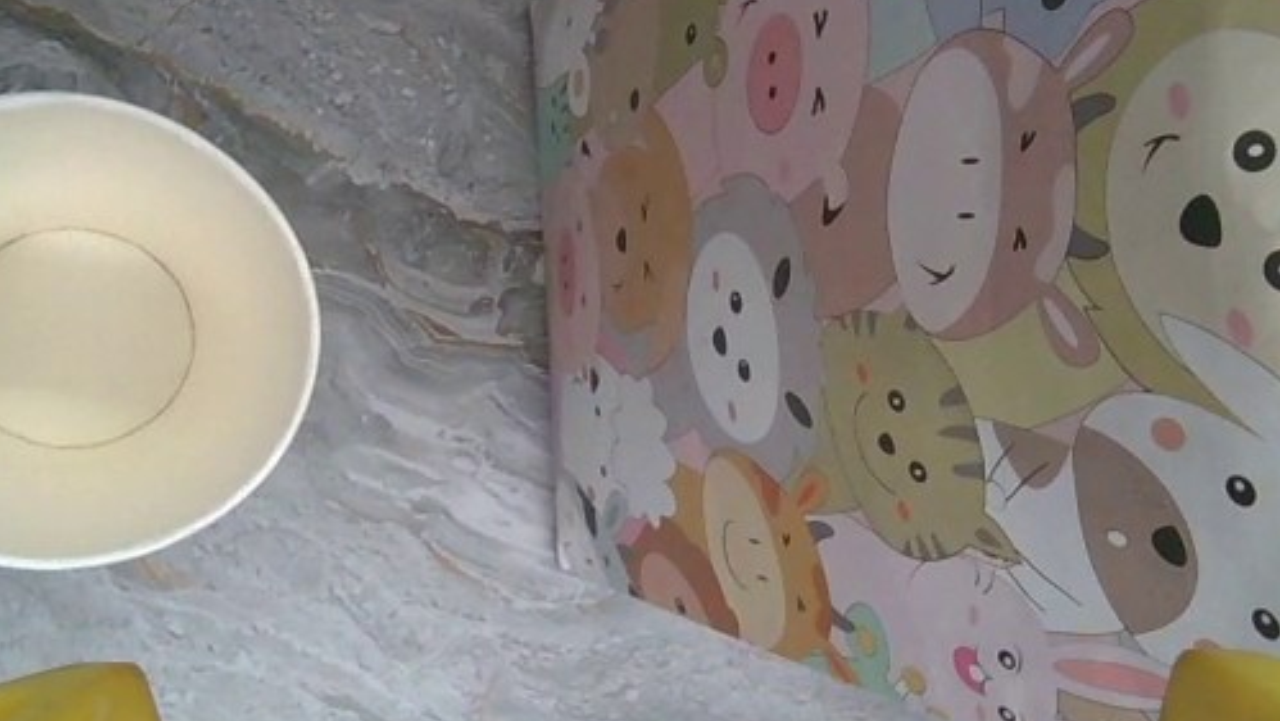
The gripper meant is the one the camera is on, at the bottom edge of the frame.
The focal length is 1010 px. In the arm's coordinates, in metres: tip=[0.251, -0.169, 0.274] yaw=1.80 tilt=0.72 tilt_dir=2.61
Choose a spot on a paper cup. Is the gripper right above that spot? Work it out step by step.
Paper cup: pixel (65, 309)
Going straight down, the gripper lands at: (230, 484)
Error right in the picture ≈ -0.047 m
Error up in the picture ≈ 0.052 m
Picture right, in the arm's axes = (cos(yaw), sin(yaw)) = (cos(1.80), sin(1.80)) = (-0.227, 0.974)
Picture up, in the arm's axes = (-sin(yaw), cos(yaw)) = (-0.974, -0.227)
Move = error right × picture right + error up × picture up = -0.047 × (-0.227, 0.974) + 0.052 × (-0.974, -0.227) = (-0.040, -0.058) m
Target = tip + move = (0.251, -0.169) + (-0.040, -0.058) = (0.211, -0.227) m
Length of the move = √((-0.040)² + (-0.058)²) = 0.070 m
Lined up (within 0.02 m)? 0.070 ≥ 0.02, so no
